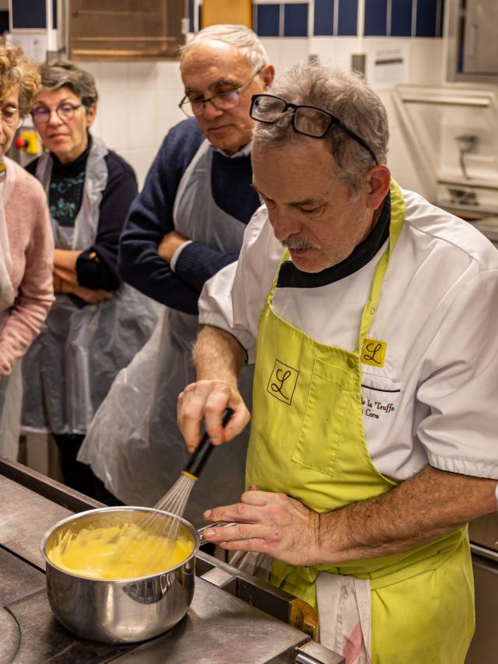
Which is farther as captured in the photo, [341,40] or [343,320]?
[341,40]

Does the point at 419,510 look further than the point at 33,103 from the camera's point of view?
No

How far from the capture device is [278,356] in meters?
1.47

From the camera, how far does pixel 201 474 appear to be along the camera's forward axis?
2.28m

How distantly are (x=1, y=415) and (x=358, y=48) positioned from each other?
2.17m

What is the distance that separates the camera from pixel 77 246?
9.87 ft

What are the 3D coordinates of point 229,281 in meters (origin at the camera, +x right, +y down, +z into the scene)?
(-0.04, -0.10, 1.80)

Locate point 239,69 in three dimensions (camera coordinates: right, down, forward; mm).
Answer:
(-22, -594, 1990)

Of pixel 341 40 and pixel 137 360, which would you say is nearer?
pixel 137 360

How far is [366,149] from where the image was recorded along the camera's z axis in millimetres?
1308

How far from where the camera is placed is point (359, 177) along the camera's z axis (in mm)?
1319

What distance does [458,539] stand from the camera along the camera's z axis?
146 cm

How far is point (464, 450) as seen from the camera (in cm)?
126

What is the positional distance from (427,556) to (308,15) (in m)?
2.84

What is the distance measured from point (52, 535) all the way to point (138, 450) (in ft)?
4.07

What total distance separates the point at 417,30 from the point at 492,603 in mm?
2441

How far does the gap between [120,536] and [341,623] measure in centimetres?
40

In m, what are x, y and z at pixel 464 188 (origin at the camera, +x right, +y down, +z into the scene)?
(0.84, -0.56, 3.43)

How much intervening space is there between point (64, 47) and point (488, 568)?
248 centimetres

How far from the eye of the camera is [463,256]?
4.33 ft

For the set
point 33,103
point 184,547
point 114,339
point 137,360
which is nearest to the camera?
point 184,547

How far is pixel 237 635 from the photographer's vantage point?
3.71ft

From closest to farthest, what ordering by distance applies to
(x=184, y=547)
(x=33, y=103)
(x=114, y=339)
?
(x=184, y=547) < (x=33, y=103) < (x=114, y=339)
